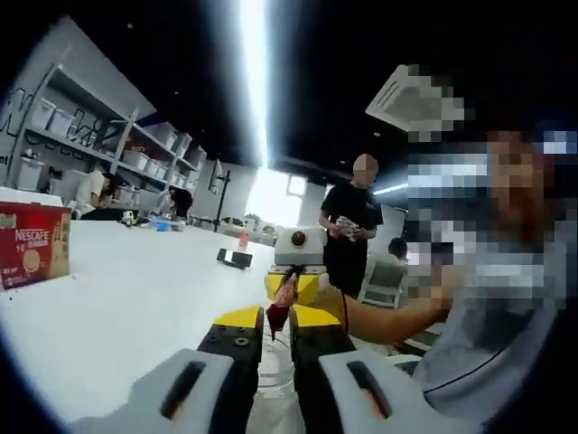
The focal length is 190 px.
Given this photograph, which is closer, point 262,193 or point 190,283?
point 190,283

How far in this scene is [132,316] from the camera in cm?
25.0

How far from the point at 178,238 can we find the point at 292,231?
1.07 meters

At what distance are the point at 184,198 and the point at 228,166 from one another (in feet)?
10.49

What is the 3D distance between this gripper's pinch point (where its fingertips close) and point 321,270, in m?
0.15

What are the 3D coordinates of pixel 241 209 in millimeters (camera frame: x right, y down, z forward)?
(-1104, -265, 5061)

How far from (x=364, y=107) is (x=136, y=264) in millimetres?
2613

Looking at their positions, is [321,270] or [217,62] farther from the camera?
[217,62]

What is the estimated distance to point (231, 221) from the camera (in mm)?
3660

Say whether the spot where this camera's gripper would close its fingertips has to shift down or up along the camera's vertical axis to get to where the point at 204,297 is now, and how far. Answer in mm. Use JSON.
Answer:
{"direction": "down", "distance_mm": 169}

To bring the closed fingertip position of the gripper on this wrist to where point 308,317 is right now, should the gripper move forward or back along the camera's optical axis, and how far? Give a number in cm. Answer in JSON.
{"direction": "back", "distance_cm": 3.4}

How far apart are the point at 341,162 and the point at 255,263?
3.56 metres

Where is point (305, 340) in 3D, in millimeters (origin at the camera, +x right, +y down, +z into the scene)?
(10, 52, 70)

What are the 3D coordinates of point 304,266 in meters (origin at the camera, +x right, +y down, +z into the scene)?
(0.033, 0.070, 0.277)

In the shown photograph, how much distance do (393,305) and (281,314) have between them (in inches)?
85.75

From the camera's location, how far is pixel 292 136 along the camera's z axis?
336.8 cm

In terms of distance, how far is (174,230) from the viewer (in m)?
1.31

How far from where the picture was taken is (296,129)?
3.06 m

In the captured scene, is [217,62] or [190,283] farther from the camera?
[217,62]

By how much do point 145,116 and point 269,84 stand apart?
235.4 cm

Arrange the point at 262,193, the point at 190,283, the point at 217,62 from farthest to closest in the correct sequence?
the point at 262,193 > the point at 217,62 > the point at 190,283

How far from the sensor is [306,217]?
520.9 centimetres

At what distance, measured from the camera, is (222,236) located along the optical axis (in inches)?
68.72

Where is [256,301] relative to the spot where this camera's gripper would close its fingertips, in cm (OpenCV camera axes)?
(-7.9, 20.1, 41.8)

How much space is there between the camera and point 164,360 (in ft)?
0.63

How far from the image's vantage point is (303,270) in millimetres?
268

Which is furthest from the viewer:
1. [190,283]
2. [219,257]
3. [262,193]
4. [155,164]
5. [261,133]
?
[262,193]
